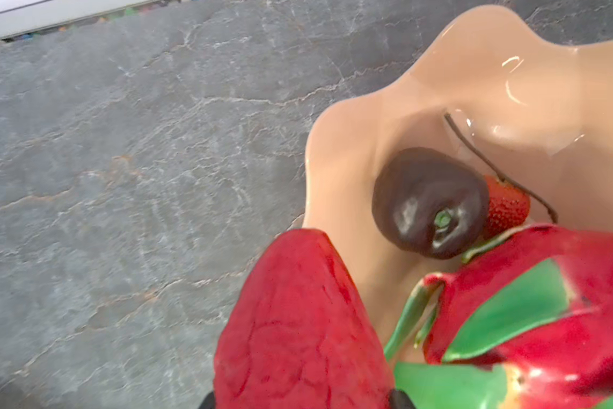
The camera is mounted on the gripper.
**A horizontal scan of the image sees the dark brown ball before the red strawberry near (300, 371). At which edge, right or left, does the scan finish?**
left

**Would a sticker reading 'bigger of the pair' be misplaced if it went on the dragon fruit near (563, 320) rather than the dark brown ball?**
no

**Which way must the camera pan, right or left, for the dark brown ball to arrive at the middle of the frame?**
right

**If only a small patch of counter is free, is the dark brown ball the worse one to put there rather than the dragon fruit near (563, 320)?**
no

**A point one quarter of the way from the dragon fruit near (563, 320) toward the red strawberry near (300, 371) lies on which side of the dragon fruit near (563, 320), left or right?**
left

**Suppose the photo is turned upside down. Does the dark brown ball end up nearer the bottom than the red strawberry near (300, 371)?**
yes

